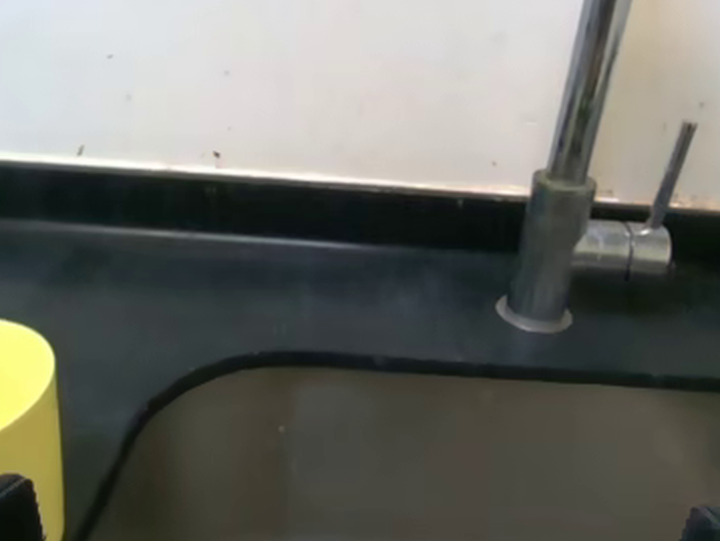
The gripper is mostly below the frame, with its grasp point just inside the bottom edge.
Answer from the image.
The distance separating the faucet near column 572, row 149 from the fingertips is 32.3 cm.
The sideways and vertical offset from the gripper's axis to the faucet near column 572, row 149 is 11.6 cm right and 2.7 cm down.
